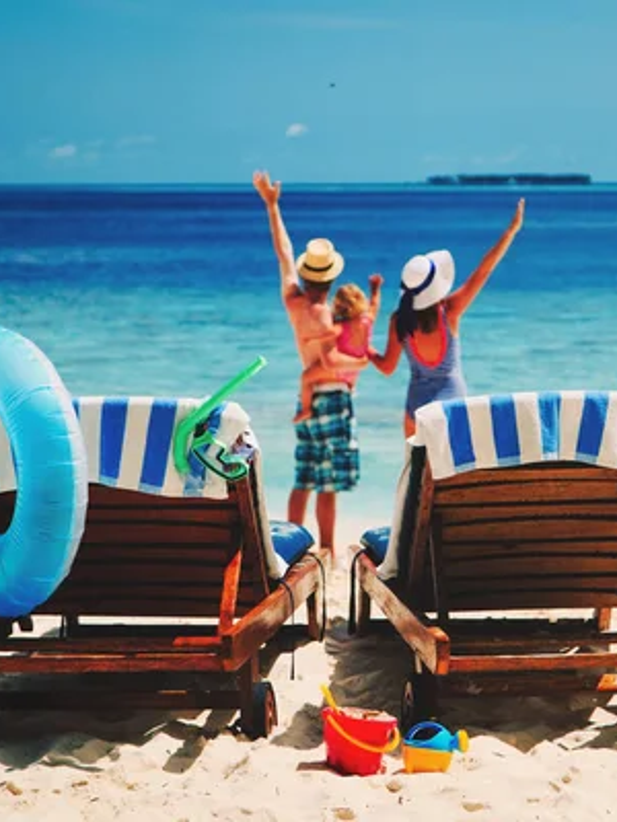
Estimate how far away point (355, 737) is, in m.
3.637
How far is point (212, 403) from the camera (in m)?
3.805
